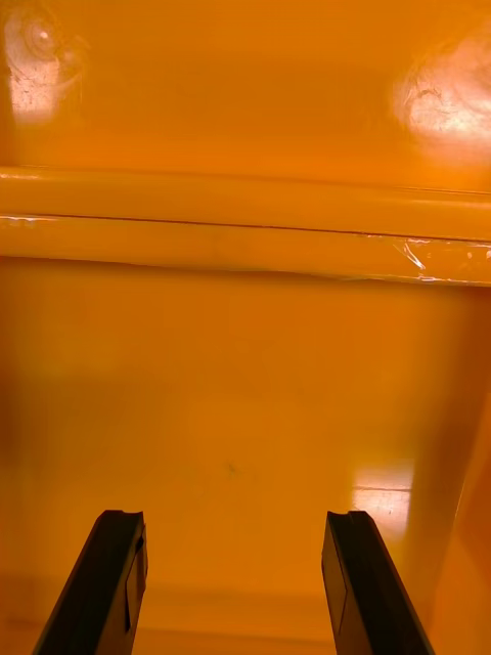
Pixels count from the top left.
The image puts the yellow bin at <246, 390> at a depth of 9.1 inches.
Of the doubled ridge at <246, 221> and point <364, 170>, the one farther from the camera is point <364, 170>.
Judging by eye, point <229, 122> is 7.5 inches from the camera.
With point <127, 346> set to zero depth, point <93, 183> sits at -3.3 inches.
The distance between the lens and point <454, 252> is 5.7 inches.
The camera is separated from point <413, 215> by 5.6 inches.
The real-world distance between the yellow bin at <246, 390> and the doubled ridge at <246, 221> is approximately 4.5 inches.
